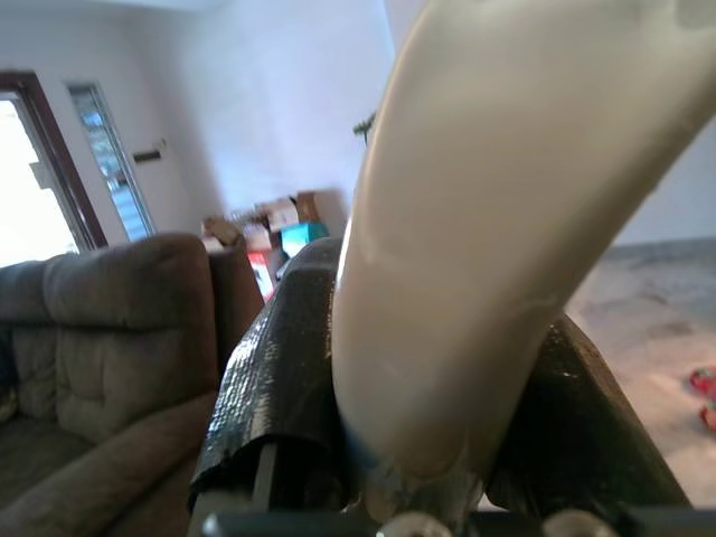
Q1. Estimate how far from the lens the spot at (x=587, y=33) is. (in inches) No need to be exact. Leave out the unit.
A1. 2

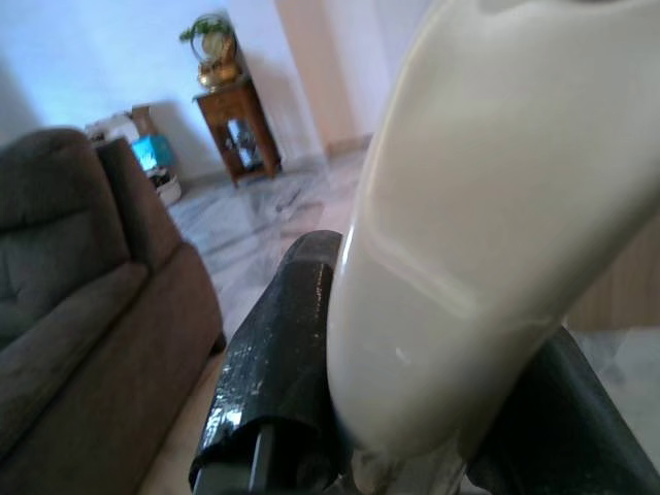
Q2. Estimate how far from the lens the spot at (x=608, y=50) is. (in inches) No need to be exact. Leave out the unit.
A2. 2

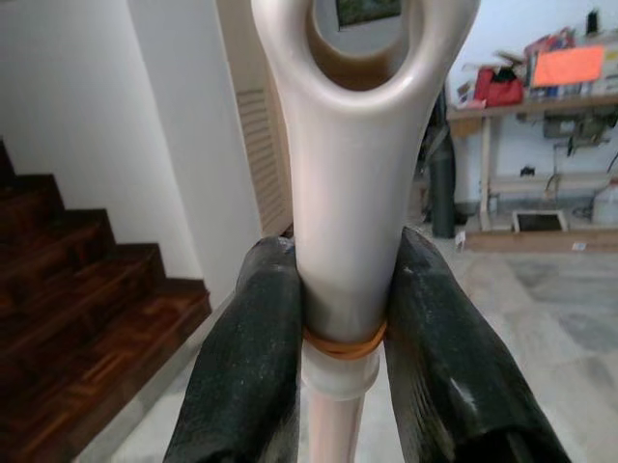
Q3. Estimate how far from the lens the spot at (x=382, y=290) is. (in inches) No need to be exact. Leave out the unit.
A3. 3

